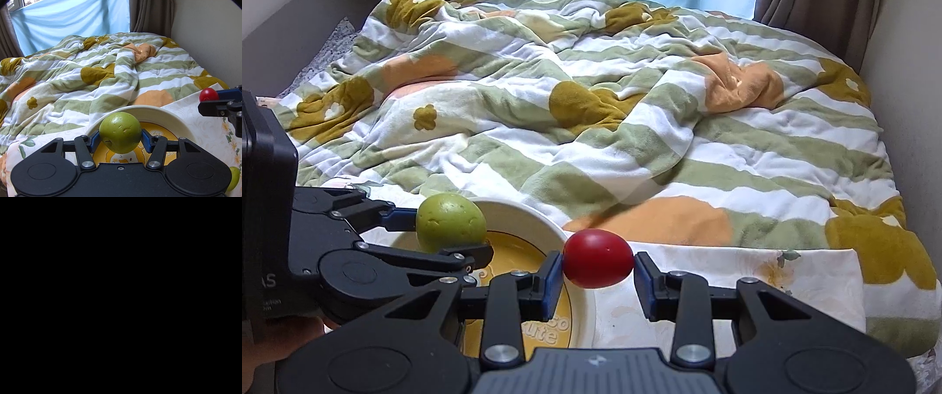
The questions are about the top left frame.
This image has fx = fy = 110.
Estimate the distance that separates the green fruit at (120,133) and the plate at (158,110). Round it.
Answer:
9 centimeters
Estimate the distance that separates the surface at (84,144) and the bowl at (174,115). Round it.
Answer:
15 centimeters
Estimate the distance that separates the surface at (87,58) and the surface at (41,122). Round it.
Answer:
49 centimeters
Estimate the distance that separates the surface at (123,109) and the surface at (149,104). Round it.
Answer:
23 centimeters
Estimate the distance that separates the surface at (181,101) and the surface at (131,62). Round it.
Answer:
40 centimeters
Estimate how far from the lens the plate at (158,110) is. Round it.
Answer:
18 centimeters, roughly.
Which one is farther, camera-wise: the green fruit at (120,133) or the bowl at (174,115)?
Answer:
It's the bowl.
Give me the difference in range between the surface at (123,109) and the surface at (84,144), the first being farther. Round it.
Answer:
10 centimeters farther.
